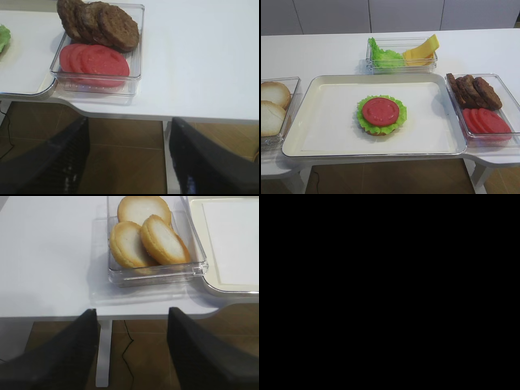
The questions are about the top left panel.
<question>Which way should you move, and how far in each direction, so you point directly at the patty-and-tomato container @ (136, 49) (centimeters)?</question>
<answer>1.3 right, 0.3 up</answer>
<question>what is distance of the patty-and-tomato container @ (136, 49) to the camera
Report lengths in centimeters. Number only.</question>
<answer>38.0</answer>
